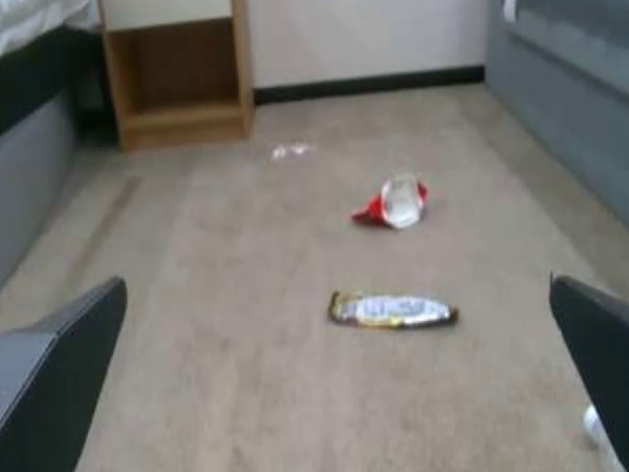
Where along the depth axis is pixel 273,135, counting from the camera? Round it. around 164 centimeters
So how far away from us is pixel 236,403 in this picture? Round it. around 70 centimeters
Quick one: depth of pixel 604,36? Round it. around 103 centimeters
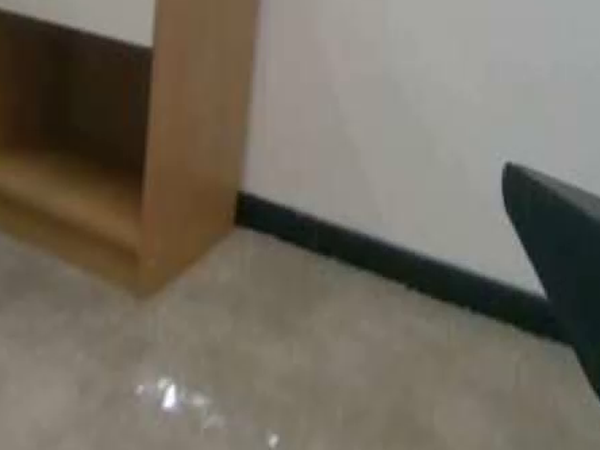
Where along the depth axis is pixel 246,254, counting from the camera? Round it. around 115 centimeters
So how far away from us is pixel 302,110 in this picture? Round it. around 116 centimeters
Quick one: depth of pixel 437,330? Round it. around 106 centimeters
